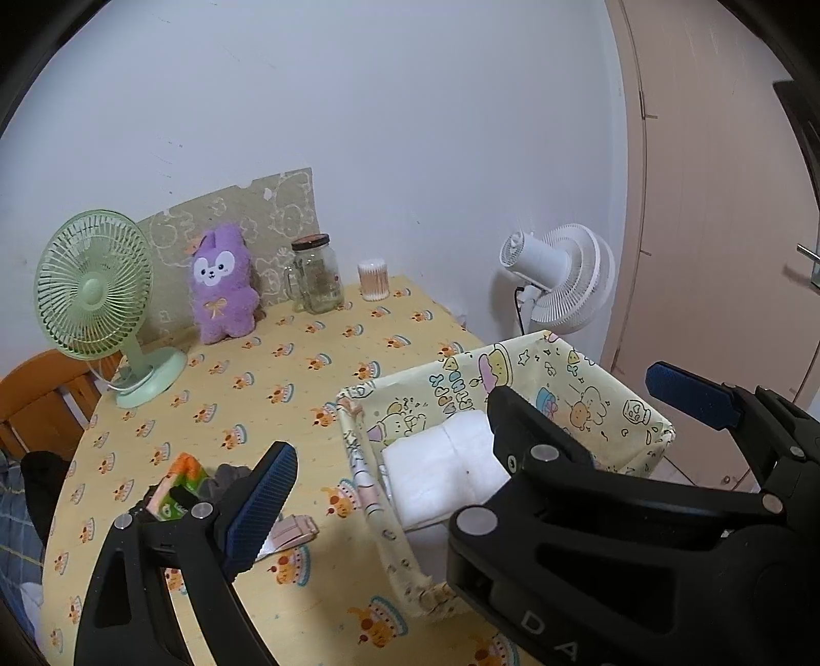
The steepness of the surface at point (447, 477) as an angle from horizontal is 24°.
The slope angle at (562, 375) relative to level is 82°.
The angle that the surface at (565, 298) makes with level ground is 63°.
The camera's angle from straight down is 61°.
